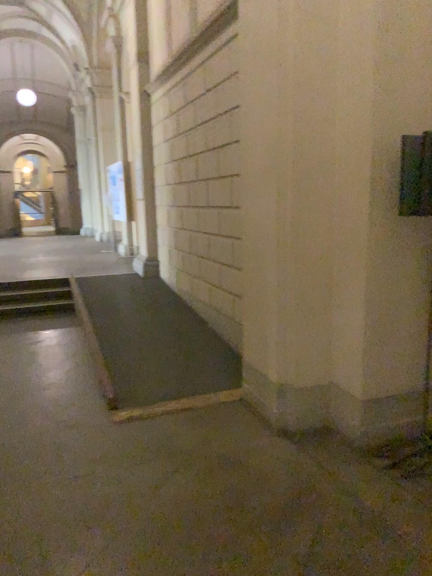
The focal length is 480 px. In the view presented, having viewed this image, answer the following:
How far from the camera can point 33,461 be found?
2803 millimetres

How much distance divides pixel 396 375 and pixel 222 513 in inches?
52.6

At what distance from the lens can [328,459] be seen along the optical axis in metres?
2.75

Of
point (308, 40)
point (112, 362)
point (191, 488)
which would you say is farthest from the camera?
point (112, 362)

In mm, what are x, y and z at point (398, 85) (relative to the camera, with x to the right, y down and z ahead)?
(994, -1064, 2582)

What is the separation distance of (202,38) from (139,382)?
3.27 m

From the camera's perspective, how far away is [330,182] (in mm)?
2805

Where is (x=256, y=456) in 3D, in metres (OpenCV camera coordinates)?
(0.24, 1.03, 2.81)

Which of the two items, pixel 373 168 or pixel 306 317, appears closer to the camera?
pixel 373 168

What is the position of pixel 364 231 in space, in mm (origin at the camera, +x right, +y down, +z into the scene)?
(845, -282, 2693)

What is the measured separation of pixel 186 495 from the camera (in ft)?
8.07

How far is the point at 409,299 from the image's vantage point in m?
2.81

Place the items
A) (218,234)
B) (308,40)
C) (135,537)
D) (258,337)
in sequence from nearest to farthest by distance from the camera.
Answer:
1. (135,537)
2. (308,40)
3. (258,337)
4. (218,234)

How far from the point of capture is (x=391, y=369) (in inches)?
114

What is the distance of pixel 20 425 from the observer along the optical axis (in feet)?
10.7

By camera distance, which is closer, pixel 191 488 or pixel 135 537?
pixel 135 537

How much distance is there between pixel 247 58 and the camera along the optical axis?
295 cm

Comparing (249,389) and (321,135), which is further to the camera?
(249,389)

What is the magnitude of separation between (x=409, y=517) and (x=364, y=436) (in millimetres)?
683

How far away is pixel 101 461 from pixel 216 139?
2.88 m

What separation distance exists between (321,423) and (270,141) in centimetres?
182

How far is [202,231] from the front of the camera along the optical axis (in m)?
4.97

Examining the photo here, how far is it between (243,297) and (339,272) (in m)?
0.77
